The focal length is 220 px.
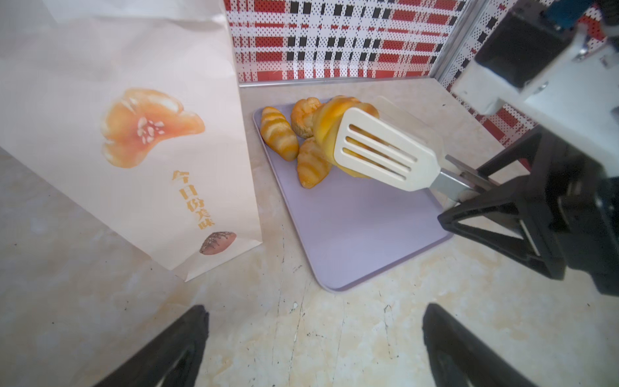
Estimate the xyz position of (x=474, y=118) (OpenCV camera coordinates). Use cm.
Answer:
(45.8, -19.5, 60.0)

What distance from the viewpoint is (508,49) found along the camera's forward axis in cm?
11.2

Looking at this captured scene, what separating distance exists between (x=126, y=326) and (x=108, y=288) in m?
0.051

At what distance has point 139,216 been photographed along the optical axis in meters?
0.170

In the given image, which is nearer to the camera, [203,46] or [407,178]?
[203,46]

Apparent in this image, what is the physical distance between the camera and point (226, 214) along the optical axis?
23.1 cm

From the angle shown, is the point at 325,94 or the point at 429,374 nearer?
the point at 429,374

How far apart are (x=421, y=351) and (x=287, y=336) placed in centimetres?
17.3

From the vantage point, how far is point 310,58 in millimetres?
595

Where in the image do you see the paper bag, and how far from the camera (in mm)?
(114, 116), 115 mm

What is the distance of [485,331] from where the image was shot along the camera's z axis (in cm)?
30.5

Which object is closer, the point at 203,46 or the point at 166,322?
the point at 203,46

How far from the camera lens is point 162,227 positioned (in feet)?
0.635

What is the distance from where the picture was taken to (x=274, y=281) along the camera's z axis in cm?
30.4

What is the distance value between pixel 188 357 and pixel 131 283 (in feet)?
0.863

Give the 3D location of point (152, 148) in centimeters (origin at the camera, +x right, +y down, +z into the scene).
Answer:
(-9.6, -2.6, 13.8)

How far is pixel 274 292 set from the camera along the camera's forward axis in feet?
0.970

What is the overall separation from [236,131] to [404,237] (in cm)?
31.4
